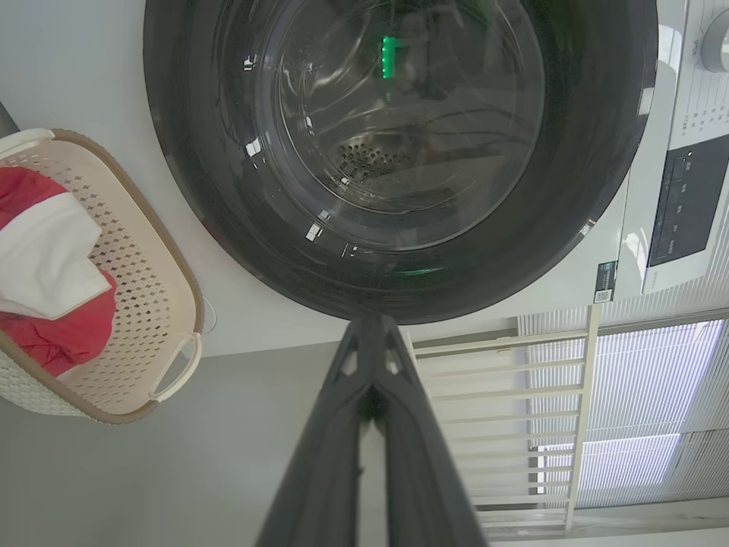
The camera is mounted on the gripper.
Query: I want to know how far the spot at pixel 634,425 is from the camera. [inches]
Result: 81.7 in
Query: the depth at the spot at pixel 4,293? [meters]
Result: 0.350 m
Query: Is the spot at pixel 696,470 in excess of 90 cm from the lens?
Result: yes
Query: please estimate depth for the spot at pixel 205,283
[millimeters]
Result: 521 mm
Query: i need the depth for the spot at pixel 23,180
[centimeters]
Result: 38.2 cm
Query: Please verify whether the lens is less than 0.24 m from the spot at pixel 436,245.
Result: no
